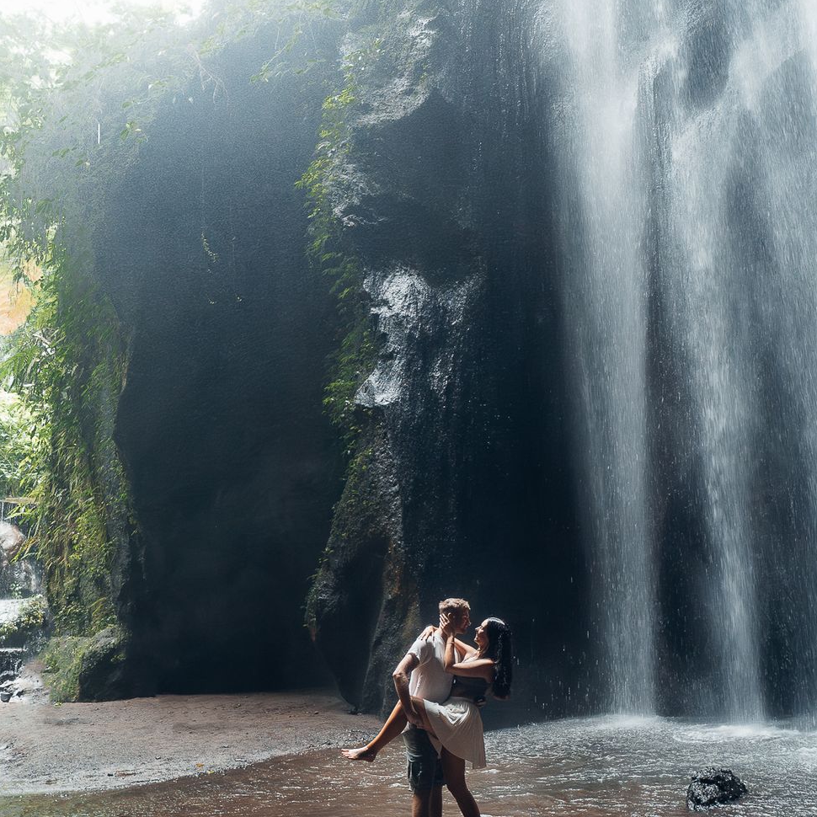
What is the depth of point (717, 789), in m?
5.87
